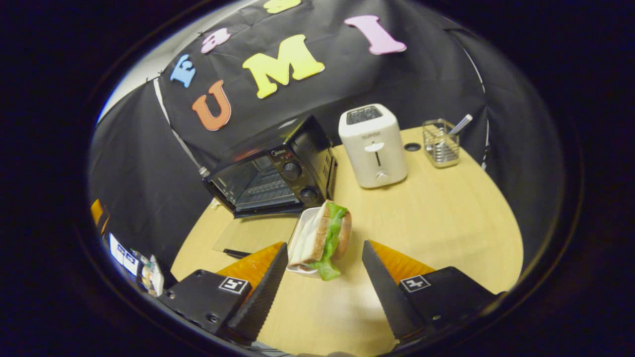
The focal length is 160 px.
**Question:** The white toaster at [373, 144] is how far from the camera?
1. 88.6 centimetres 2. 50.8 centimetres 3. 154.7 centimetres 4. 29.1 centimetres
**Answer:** 4

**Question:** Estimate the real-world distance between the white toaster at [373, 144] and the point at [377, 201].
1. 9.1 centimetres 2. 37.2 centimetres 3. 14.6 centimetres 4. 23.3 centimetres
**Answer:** 3

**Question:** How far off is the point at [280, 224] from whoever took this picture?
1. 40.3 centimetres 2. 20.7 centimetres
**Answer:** 1

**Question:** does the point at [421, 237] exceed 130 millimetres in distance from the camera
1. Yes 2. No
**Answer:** 1

